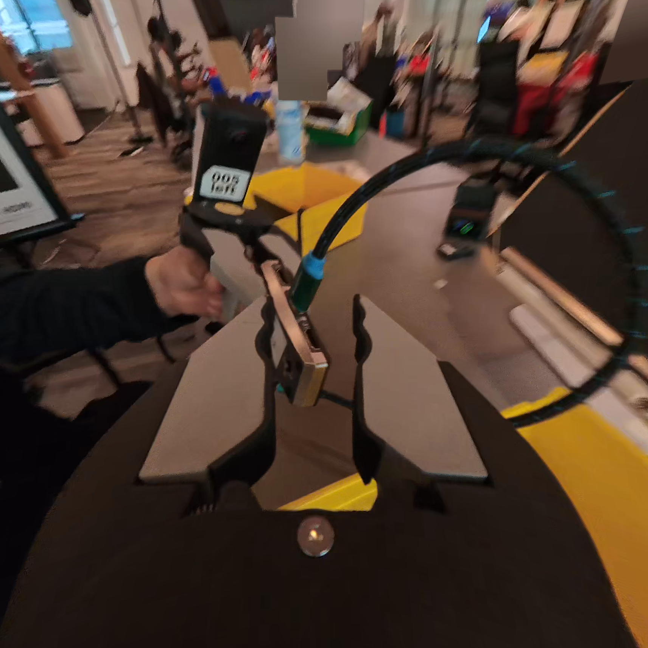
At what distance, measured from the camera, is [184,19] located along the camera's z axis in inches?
178.77

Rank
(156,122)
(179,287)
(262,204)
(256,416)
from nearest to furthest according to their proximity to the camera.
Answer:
(256,416) → (179,287) → (262,204) → (156,122)

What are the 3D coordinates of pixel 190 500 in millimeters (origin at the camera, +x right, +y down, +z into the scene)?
(-26, 34, 57)

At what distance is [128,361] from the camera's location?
4.577 ft

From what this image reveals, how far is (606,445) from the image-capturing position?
0.715 feet

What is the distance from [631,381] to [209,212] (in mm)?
369

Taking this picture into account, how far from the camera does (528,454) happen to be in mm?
68

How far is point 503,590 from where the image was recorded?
0.146 feet

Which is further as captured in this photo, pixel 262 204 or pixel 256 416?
pixel 262 204

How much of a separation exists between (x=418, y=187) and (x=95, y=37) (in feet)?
21.48

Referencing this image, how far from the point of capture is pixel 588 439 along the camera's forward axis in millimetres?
228

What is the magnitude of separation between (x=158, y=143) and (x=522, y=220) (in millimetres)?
5581

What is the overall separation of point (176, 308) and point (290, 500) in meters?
0.22

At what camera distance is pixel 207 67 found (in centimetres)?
377.4

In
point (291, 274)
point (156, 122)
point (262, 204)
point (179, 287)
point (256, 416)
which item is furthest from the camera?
point (156, 122)

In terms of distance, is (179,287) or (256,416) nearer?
(256,416)

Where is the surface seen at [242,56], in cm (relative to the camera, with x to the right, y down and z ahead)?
(-41.4, -132.1, 150.3)

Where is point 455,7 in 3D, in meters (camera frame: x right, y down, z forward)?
(2.099, -5.135, 5.076)

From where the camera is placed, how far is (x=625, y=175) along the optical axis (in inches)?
12.16

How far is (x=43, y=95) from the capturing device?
4004mm

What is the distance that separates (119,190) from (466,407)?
13.032 feet

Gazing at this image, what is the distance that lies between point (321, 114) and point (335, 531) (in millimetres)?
1265
